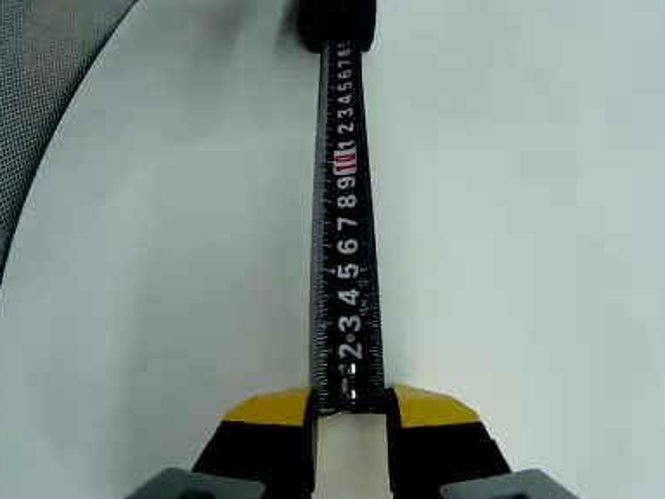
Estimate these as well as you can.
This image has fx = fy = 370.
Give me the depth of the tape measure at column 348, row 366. 112 mm
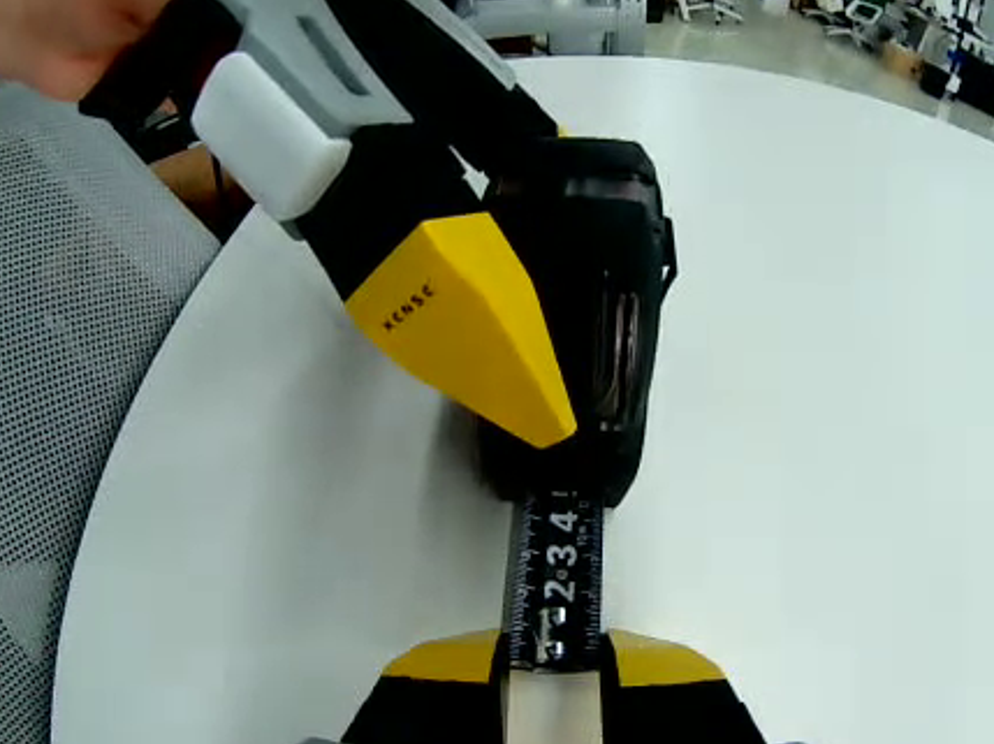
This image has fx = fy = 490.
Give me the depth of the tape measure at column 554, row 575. 116 mm
